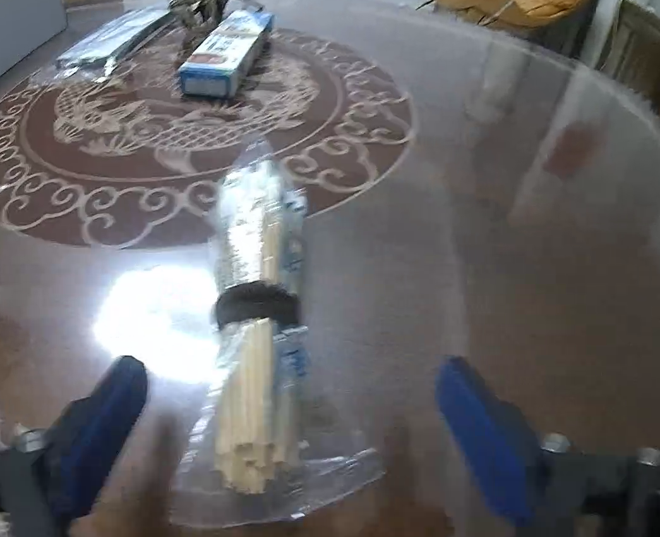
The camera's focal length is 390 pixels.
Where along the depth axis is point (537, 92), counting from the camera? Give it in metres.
0.362
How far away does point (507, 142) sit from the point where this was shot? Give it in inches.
10.7
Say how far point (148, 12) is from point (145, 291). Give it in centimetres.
40.6
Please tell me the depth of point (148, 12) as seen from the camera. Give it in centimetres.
36.1
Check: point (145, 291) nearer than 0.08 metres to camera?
Nope.
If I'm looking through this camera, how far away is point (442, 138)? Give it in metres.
0.258
